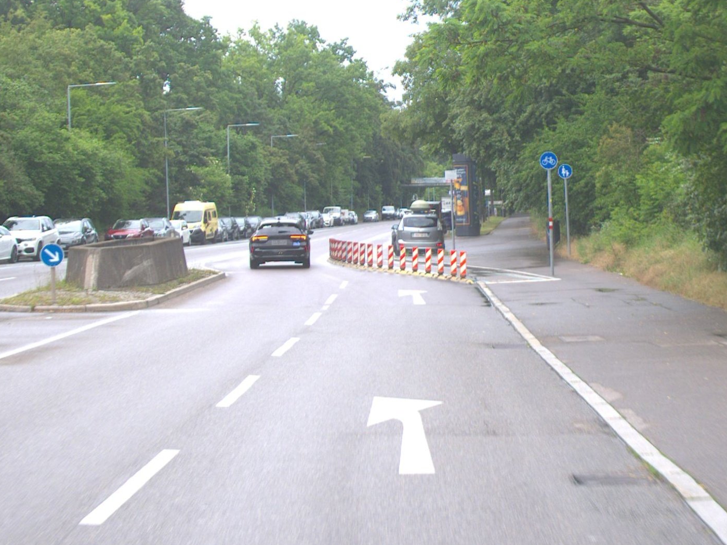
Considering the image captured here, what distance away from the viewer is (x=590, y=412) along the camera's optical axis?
14791mm

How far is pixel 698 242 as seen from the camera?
127 feet

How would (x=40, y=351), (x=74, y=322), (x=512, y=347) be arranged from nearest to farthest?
(x=40, y=351) → (x=512, y=347) → (x=74, y=322)

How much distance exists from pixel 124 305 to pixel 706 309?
10.1 m

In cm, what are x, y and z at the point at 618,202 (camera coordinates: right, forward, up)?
(657, 4591, 179)

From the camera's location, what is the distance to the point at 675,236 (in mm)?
40214

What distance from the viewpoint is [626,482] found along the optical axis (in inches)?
423

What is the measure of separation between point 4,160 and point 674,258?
157 feet

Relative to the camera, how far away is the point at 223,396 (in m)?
16.3

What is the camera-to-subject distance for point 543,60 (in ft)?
91.8

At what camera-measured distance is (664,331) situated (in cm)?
2425

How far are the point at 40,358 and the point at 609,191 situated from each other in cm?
3413

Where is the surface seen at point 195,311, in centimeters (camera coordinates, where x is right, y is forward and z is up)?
(-292, 3098, -67)

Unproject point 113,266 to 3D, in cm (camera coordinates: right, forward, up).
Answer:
(-491, 3499, 13)

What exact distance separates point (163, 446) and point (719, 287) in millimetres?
19614

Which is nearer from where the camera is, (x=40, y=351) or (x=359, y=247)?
(x=40, y=351)

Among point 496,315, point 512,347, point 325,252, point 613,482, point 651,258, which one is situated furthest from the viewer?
point 325,252

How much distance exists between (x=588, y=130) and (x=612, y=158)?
4.81m

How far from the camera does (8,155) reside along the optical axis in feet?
260

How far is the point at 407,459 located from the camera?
12119 millimetres

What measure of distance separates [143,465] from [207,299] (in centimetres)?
2289

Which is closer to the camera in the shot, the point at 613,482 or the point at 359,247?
the point at 613,482

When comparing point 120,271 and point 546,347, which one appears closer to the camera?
point 546,347
